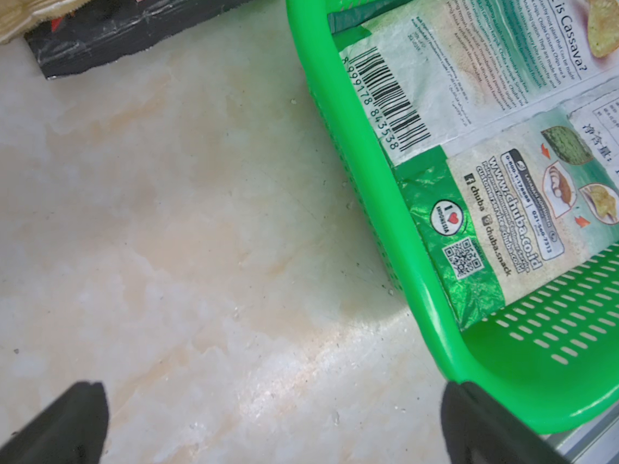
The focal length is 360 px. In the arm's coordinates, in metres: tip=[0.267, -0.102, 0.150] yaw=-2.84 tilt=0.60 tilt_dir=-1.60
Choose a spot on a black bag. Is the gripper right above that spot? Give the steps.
Black bag: at (158, 26)
Spot straight below the gripper: (214, 292)
Gap right in the image: about -0.038 m
Gap up in the image: about 0.152 m
Image right, in the arm's axes = (cos(yaw), sin(yaw)) = (cos(-2.84), sin(-2.84)) = (-0.955, -0.297)
Image up, in the arm's axes = (-sin(yaw), cos(yaw)) = (0.297, -0.955)
Move = gap right * image right + gap up * image up = -0.038 * (-0.955, -0.297) + 0.152 * (0.297, -0.955) = (0.081, -0.134) m
New position = tip + move = (0.267, -0.102) + (0.081, -0.134) = (0.348, -0.236) m
Distance to move = sqrt(0.081^2 + (-0.134)^2) = 0.157 m
Lined up (within 0.02 m)? 0.157 >= 0.02, so no
